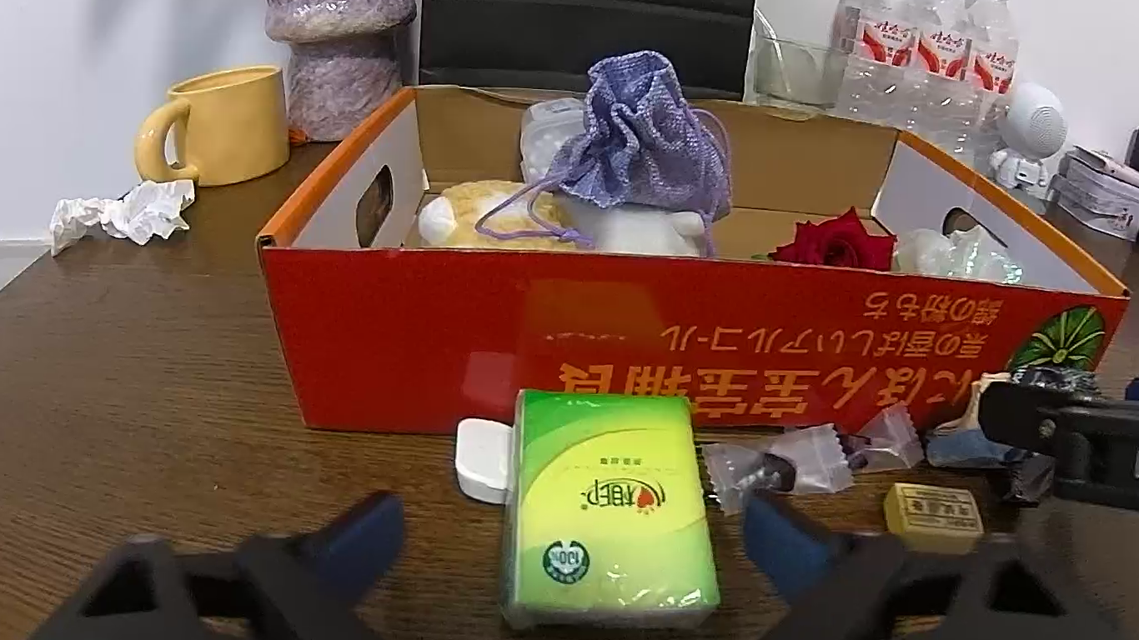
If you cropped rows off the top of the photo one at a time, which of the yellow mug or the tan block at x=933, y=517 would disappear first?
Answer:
the yellow mug
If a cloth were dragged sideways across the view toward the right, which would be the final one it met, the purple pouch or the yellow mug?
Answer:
the purple pouch
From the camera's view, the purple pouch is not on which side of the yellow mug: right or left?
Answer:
left
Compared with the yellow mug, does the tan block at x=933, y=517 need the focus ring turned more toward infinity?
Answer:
no
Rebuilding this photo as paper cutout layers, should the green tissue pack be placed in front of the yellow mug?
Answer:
yes
